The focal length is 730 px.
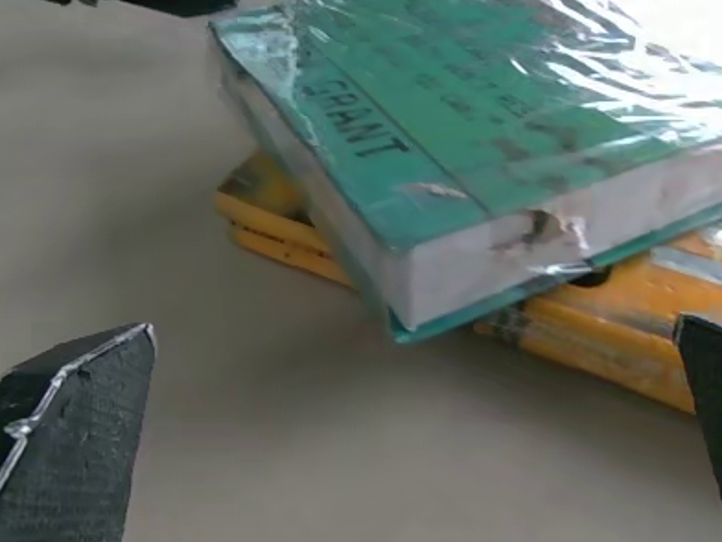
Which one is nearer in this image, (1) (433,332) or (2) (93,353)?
(2) (93,353)

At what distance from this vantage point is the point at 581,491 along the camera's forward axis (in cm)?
16.7

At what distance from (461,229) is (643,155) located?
52 mm

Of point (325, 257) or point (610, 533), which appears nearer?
point (610, 533)

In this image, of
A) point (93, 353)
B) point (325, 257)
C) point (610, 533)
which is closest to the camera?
point (93, 353)

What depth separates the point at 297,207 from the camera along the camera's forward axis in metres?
0.222

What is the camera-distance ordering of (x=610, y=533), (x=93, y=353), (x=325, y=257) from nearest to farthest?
(x=93, y=353) < (x=610, y=533) < (x=325, y=257)

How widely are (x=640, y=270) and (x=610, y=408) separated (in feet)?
0.117

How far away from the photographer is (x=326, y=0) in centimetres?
25.4

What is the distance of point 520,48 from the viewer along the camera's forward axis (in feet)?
0.719

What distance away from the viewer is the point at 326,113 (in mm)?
196

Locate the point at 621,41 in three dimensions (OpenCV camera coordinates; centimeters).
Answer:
(7.8, -6.9, 21.7)

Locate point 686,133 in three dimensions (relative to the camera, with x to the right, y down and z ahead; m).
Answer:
(0.079, -0.034, 0.177)

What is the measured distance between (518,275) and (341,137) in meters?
0.058

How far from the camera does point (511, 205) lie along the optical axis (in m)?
0.160

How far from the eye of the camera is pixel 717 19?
0.206 m

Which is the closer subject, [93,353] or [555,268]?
[93,353]

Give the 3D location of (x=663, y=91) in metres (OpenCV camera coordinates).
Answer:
(0.080, -0.048, 0.193)

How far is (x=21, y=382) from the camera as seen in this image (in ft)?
0.242

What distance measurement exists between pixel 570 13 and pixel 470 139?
0.085 m

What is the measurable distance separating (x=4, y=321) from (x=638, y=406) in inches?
7.29

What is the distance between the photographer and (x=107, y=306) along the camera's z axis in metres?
0.223

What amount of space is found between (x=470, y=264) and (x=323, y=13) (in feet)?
0.420
